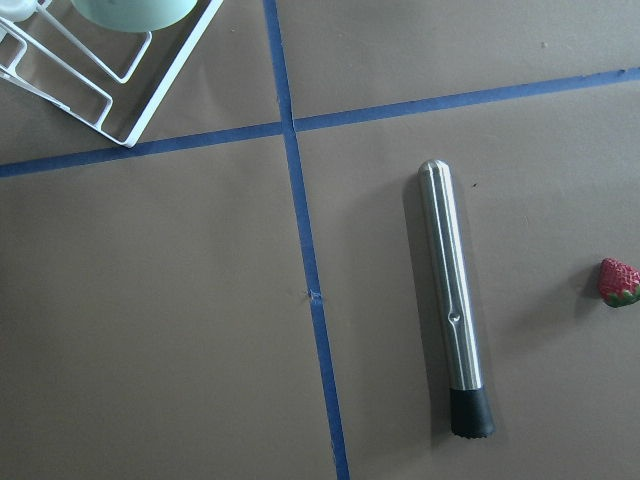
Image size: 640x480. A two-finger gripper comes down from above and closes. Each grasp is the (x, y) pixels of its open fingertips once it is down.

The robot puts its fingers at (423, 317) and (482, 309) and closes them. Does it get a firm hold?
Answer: Yes

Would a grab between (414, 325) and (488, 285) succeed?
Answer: Yes

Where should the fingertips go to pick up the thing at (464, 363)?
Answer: [[420, 299], [479, 291]]

